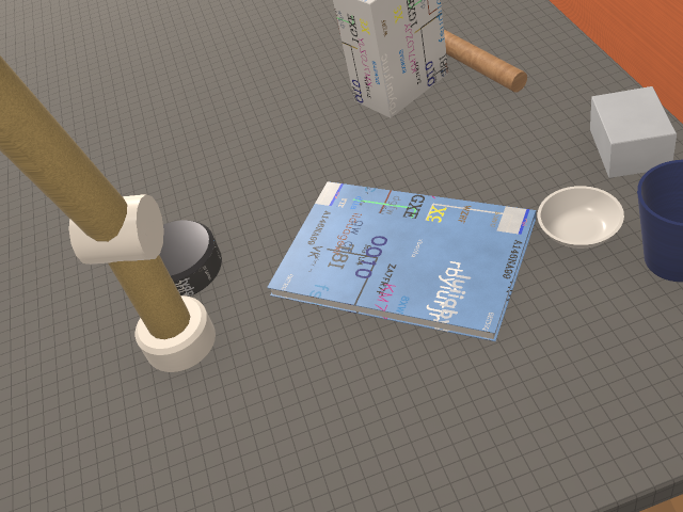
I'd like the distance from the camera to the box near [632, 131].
From where the picture was taken, the box near [632, 131] is about 77.5 cm away.

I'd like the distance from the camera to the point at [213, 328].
From where the picture was taken, the point at [213, 328] is about 75.5 cm away.

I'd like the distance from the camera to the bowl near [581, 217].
From where the picture was taken, the bowl near [581, 217] is about 76.8 cm away.

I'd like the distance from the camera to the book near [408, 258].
From where the picture was taken, the book near [408, 258] is about 76.1 cm away.

